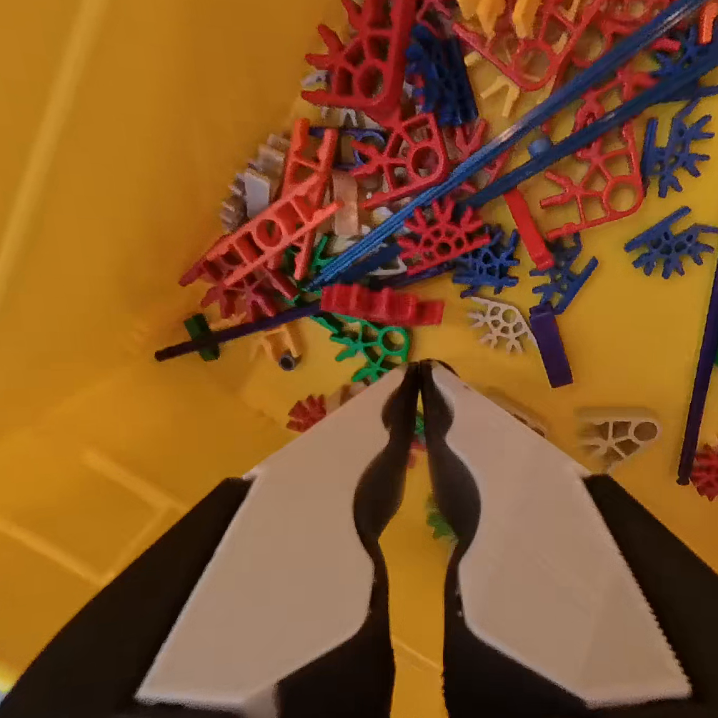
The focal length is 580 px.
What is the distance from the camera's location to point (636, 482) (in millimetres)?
170

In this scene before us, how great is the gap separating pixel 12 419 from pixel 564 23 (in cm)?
14.8

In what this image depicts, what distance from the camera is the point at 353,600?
0.072 meters

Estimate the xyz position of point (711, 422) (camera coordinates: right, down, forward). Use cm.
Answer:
(10.4, 2.0, 15.6)

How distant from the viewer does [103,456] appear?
154mm

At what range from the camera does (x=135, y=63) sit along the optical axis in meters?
0.100

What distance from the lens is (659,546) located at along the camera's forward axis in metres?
0.076

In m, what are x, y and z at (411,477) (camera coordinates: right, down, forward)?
(0.019, 0.042, 0.189)

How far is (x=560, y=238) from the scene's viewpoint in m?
0.149

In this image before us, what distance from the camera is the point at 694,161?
0.440 feet

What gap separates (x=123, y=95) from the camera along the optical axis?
102 millimetres

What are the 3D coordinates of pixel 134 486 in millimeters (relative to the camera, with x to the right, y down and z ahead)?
(-56, 34, 153)

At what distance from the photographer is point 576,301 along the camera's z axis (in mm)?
155
